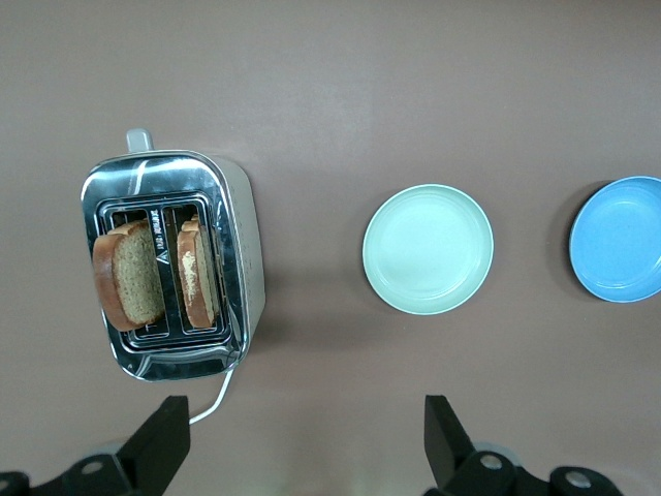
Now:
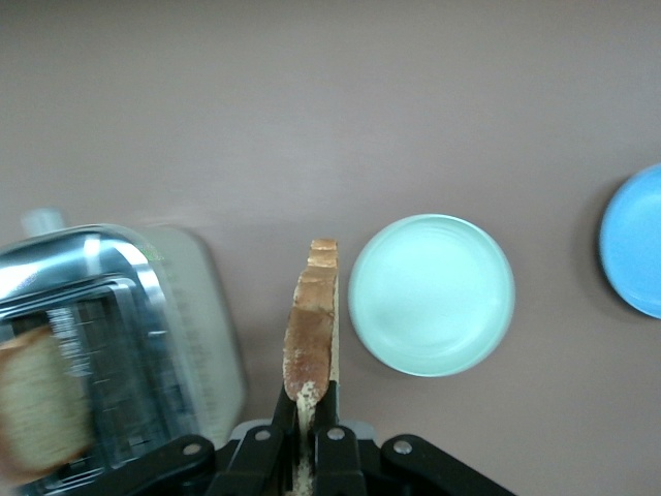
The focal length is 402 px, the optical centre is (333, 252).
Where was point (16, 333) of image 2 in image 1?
[116, 223]
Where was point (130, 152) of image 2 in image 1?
[198, 87]
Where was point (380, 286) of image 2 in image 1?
[388, 236]
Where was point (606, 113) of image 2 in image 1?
[603, 124]
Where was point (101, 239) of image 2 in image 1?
[192, 162]
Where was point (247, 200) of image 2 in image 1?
[291, 146]
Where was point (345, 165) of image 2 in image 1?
[377, 131]
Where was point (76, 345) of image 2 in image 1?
[162, 240]
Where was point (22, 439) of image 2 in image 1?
[127, 299]
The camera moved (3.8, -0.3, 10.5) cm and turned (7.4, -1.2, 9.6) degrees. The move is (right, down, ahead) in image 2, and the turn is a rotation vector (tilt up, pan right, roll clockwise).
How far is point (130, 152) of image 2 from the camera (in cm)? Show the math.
Match in image 1: (198, 87)
Lens distortion: small
Without the rotation = (198, 87) rotated by (-7.4, 1.2, -9.6) degrees = (192, 168)
Parallax in x = 192 - 130 = 62 px
Pixels from centre = 192 - 333 = -141 px
Depth = (focal length * move right - pixels from centre * move ahead) / parallax = (402 * 3.8 - (-141) * 10.5) / 62 = (1527.6 - (-1480.5)) / 62 = 3008.1 / 62 = 48.5 cm
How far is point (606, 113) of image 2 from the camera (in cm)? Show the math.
Match in image 1: (603, 124)
Lens distortion: small
Without the rotation = (603, 124) rotated by (-7.4, 1.2, -9.6) degrees = (584, 135)
Parallax in x = 584 - 606 = -22 px
Pixels from centre = 584 - 333 = 251 px
Depth = (focal length * move right - pixels from centre * move ahead) / parallax = (402 * 3.8 - 251 * 10.5) / (-22) = (1527.6 - 2635.5) / (-22) = -1107.9 / (-22) = 50.4 cm
